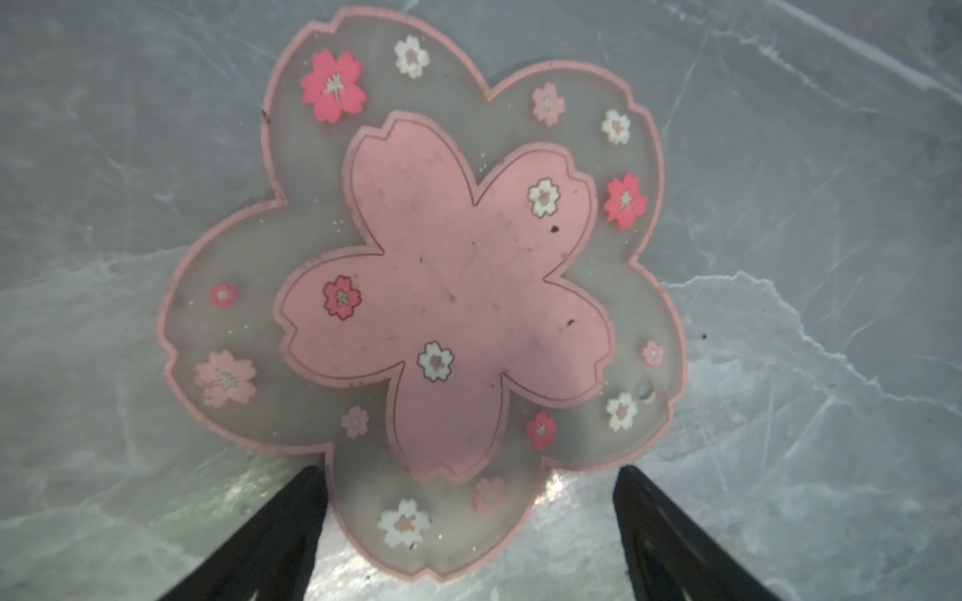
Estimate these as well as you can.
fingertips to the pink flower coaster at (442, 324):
42 mm
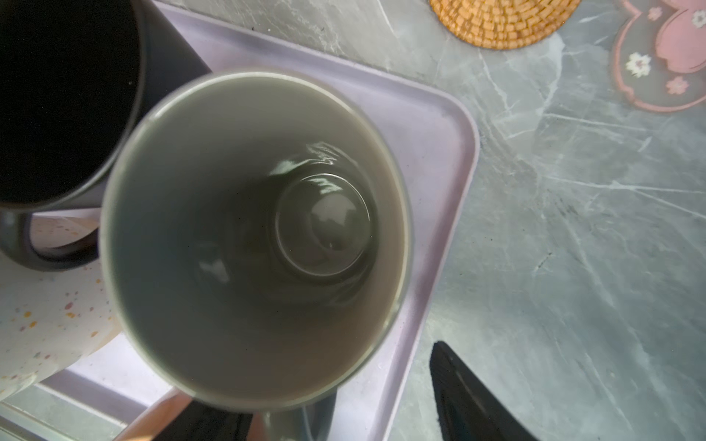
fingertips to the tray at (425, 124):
142 mm
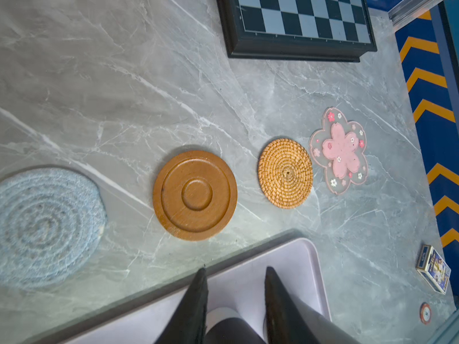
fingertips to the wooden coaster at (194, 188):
171 mm
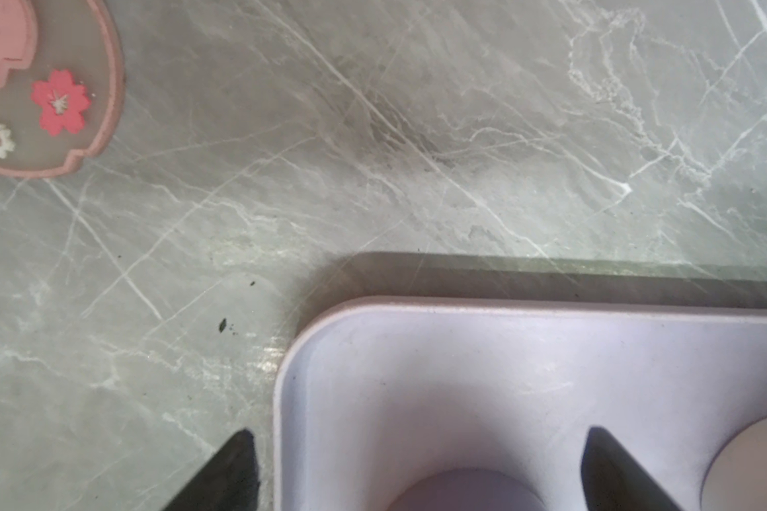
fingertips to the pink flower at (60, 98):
143 mm
